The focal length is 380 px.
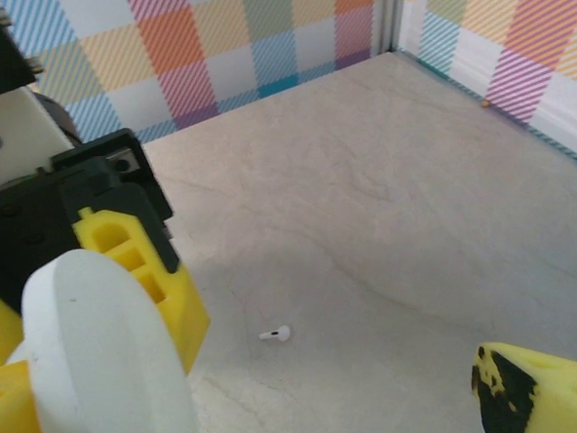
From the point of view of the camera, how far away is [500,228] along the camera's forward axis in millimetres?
462

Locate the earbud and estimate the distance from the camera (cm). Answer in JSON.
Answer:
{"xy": [277, 333], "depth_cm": 39.3}

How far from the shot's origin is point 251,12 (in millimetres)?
645

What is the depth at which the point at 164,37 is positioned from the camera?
1.990 ft

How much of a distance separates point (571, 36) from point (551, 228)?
25.0 centimetres

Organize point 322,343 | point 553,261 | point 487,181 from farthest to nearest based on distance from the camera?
1. point 487,181
2. point 553,261
3. point 322,343

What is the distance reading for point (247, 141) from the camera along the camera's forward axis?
61.8 centimetres

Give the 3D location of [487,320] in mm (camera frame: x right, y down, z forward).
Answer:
(203, 106, 390)

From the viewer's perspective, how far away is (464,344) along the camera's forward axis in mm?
376

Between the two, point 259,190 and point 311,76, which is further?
point 311,76

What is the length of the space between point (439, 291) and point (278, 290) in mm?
176

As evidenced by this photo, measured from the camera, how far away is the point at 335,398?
35.5 centimetres

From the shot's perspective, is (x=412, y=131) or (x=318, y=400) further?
(x=412, y=131)

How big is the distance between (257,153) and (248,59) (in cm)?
21.7

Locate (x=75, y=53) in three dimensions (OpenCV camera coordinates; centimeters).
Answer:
(-31.8, -24.4, 56.2)

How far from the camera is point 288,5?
66.7 cm

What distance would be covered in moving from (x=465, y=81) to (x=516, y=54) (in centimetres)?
10.7

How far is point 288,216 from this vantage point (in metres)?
0.506
